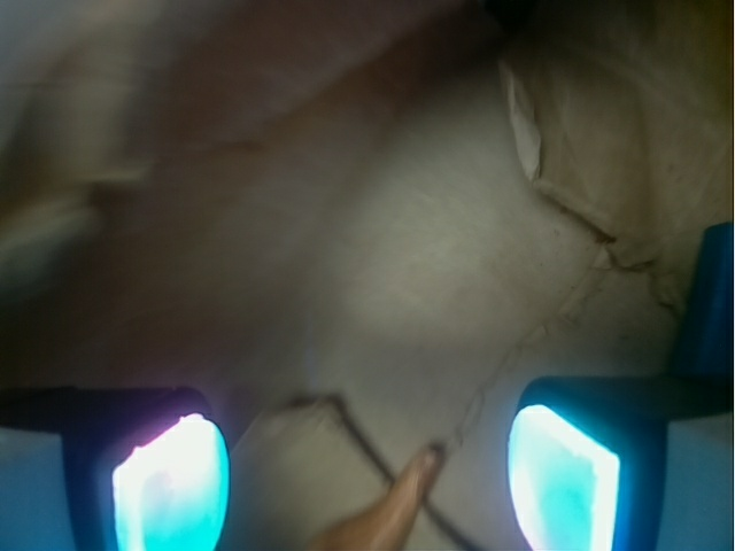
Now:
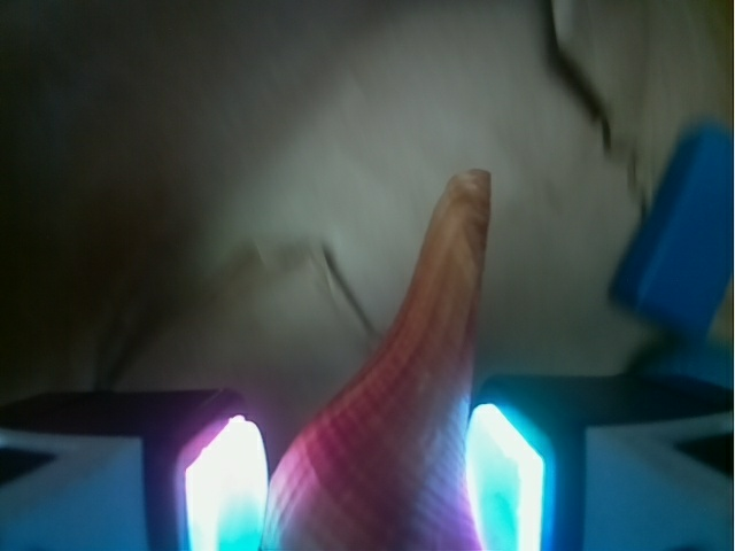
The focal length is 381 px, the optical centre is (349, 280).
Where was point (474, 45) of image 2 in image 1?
[401, 250]
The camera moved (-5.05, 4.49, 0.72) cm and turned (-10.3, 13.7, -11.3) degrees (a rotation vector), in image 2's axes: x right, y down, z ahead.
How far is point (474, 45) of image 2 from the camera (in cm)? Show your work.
Match in image 1: (401, 250)
Lens distortion: too large to triangulate
Depth ≈ 12.1 cm
